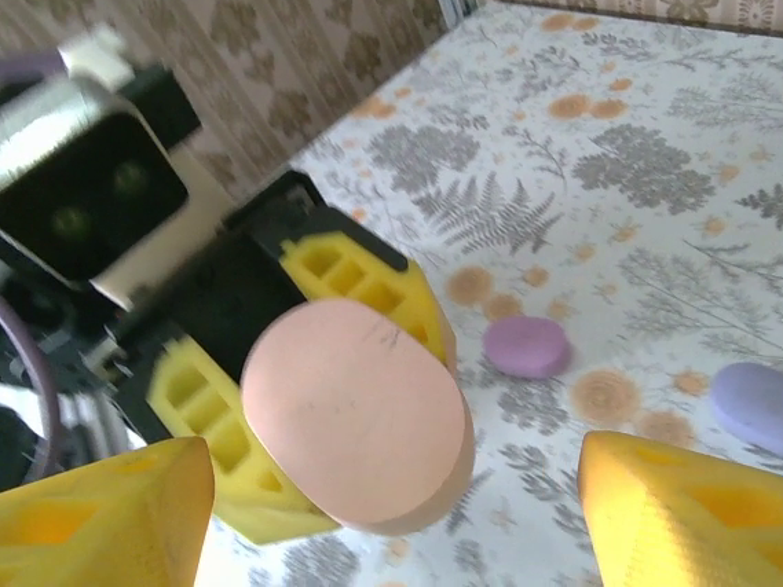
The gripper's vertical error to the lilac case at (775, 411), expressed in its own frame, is 12.7 centimeters down.
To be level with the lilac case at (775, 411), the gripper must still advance 15.5 centimeters.
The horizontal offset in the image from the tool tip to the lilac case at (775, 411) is 21.0 centimeters to the right.
